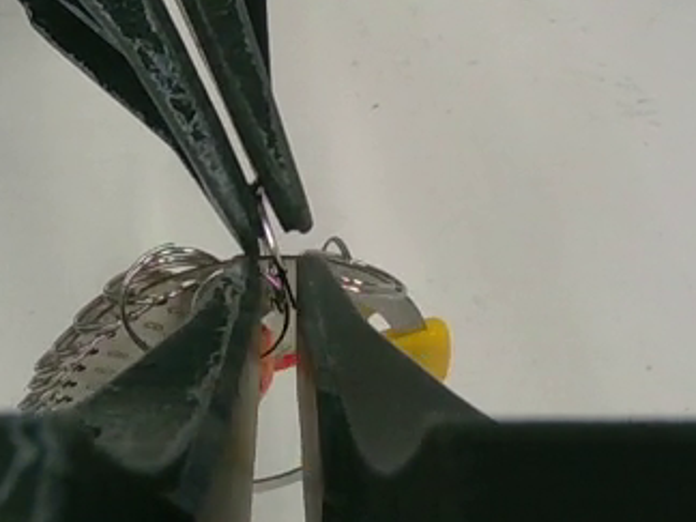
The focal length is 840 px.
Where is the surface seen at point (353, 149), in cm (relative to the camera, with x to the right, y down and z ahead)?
(0.3, -6.5, 47.9)

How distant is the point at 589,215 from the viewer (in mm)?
508

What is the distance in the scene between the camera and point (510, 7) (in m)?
0.60

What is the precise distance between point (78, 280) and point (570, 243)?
27.5 centimetres

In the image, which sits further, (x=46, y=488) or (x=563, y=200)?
(x=563, y=200)

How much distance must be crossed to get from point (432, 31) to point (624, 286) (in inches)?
8.21

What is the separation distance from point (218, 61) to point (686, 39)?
1.963 ft

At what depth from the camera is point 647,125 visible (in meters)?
0.57

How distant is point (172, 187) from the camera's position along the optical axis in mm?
427

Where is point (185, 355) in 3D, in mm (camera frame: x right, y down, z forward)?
(-19, 11, 97)

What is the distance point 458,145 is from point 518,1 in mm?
167

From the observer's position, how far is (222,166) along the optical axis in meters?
0.14

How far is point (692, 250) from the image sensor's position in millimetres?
518

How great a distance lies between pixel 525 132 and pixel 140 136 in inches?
9.51

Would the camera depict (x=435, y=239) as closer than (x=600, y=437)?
No

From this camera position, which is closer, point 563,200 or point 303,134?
point 303,134

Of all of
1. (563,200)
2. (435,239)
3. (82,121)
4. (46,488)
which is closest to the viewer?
(46,488)

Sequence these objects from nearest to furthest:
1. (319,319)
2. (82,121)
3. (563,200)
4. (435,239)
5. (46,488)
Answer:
(46,488) → (319,319) → (82,121) → (435,239) → (563,200)

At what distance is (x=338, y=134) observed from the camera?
481 mm

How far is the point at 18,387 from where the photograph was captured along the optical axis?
349 millimetres

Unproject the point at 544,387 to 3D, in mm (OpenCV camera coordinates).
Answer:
(97, 62, 432)

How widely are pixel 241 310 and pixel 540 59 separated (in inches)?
19.86

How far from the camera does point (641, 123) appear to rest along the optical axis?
22.50 inches
